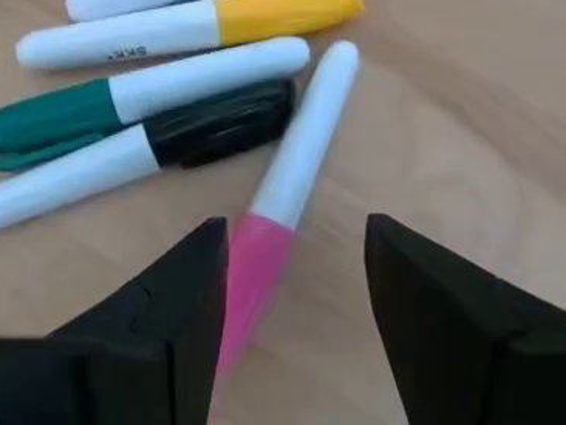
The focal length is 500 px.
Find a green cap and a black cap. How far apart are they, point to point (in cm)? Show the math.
Green cap: pixel (50, 124), depth: about 11.9 cm
Black cap: pixel (201, 132), depth: about 12.2 cm
Offset across the image: about 3.6 cm
Depth offset = 12.2 - 11.9 = 0.3 cm
Distance = sqrt(offset across the image^2 + depth offset^2) = sqrt(3.6^2 + 0.3^2) = 3.6 cm
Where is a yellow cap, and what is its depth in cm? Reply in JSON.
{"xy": [294, 2], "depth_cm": 12.9}
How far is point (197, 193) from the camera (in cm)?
13.0
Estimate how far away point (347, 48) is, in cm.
13.0
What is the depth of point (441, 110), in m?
0.138
